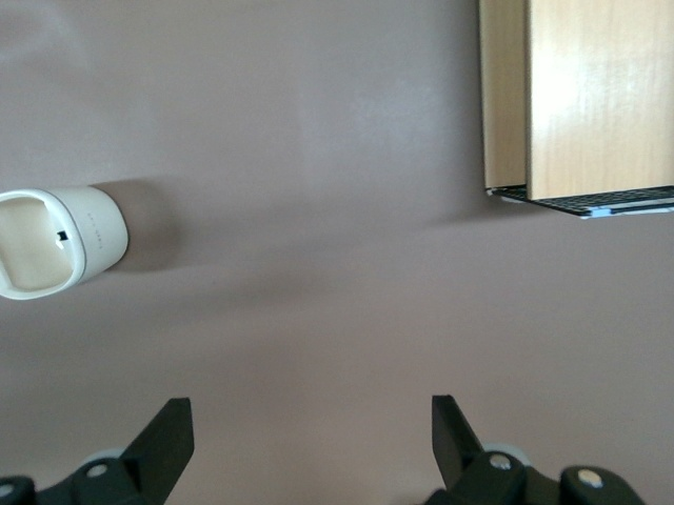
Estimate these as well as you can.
**For this image, determine the depth of the point at 411,23. Report lengths in mm.**
539 millimeters

**For this image, determine the depth of the point at 298,447. Report lengths in mm.**
690 millimeters

**For this image, determine the depth of the point at 82,51. Report lengths in mm.**
552 millimeters

**For this image, determine the depth of the point at 23,479. Report lengths in mm.**
97 millimeters

**For this image, determine the depth of the point at 179,65. Report lengths in mm.**
555 millimeters

